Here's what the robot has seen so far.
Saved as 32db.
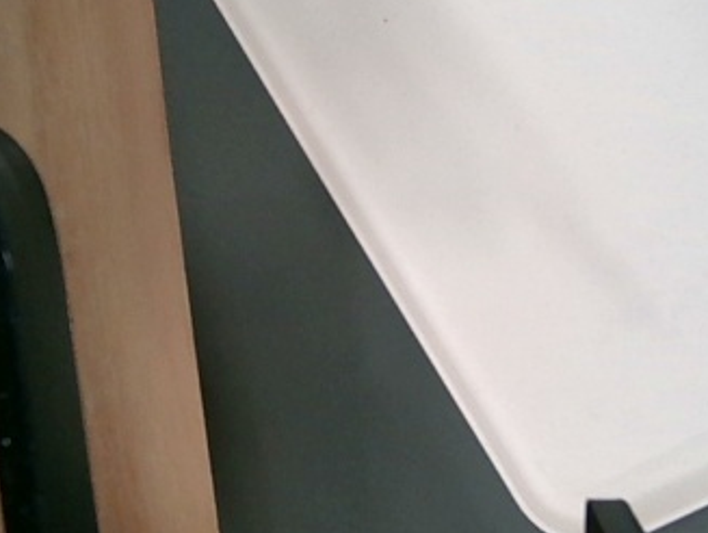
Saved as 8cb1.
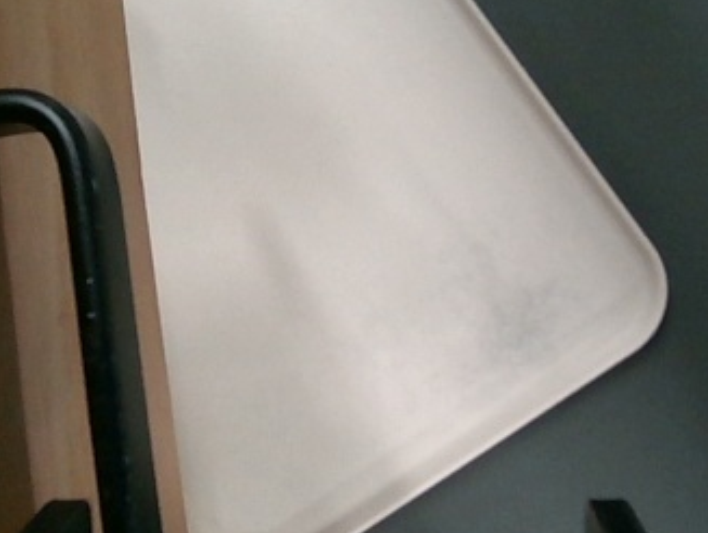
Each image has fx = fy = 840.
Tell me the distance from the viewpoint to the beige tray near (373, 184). Around 0.417 m.
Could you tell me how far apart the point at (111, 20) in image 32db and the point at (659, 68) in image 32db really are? I get 0.222 m.
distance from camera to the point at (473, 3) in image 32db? Roughly 0.355 m.
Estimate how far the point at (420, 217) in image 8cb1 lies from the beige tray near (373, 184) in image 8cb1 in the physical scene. roughly 0.029 m
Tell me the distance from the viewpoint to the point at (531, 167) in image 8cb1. About 0.403 m from the camera.
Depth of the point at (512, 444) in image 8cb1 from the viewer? 0.406 m or so.
